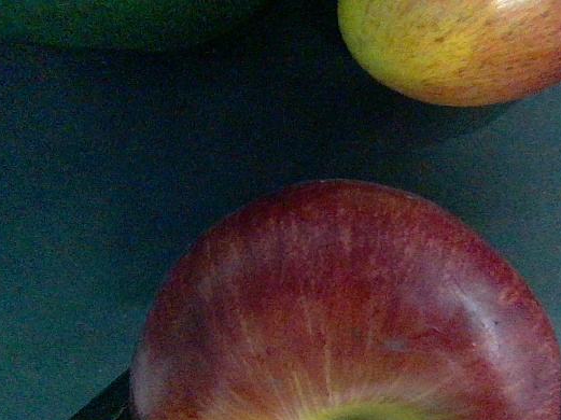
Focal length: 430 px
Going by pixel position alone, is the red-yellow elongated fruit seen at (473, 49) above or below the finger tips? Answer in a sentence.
The red-yellow elongated fruit seen at (473, 49) appears above the finger tips in the shot.
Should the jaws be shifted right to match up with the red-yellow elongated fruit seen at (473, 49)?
yes
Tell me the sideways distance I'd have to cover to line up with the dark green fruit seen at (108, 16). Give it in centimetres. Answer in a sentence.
The horizontal offset in the image from the tool tip to the dark green fruit seen at (108, 16) is 4.9 centimetres left.
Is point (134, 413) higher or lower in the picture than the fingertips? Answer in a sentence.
Point (134, 413) is lower in the picture.
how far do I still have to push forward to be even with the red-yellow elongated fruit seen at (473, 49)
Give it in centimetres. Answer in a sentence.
The approach depth from the fingertips to the red-yellow elongated fruit seen at (473, 49) is about 1.7 centimetres.
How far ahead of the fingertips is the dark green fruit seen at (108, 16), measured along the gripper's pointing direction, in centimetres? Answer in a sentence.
Ignoring sideways offset, the dark green fruit seen at (108, 16) is ahead of the fingertips along the gripper's pointing direction by 2.8 centimetres.
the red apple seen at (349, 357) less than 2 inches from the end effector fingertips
yes
